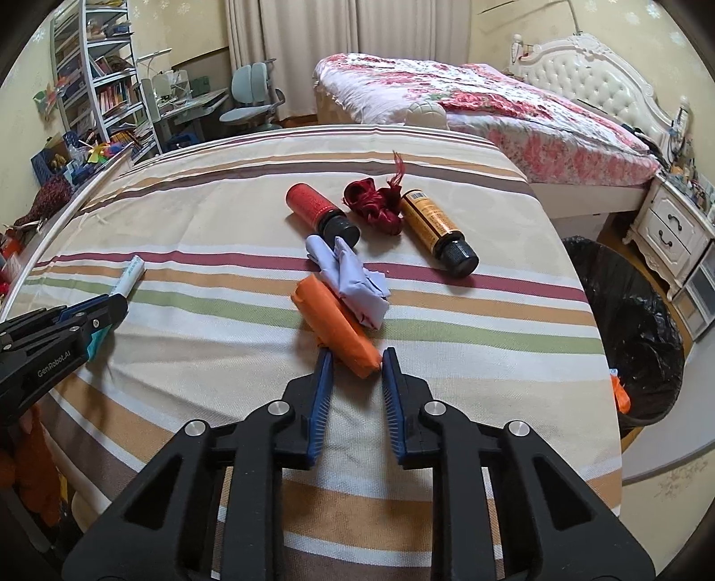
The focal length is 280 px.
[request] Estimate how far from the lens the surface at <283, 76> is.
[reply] ~1999 mm
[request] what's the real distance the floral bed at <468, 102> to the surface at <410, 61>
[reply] ~1585 mm
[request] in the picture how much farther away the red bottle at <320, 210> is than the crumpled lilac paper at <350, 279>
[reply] ~57 mm
